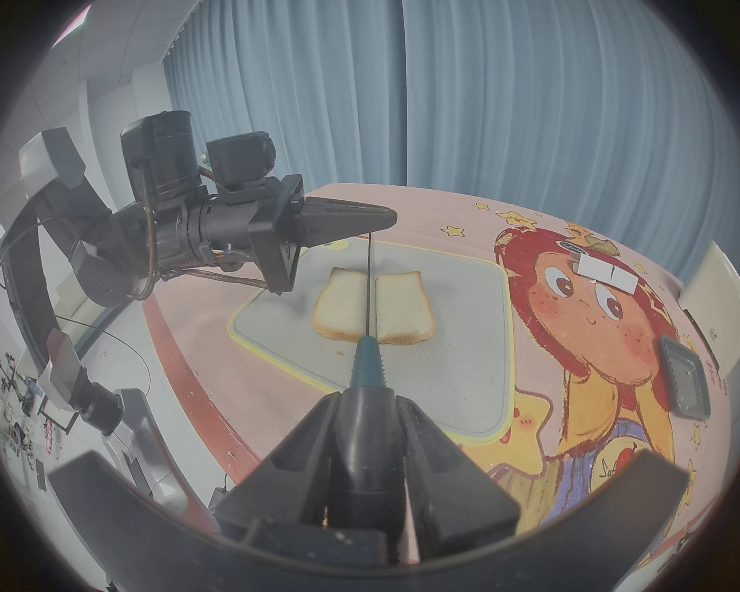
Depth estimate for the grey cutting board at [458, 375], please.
13.0 centimeters
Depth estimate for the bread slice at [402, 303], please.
17.1 centimeters
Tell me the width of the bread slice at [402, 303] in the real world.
4.4 centimeters
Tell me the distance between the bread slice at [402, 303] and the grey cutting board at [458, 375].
7.4 centimeters
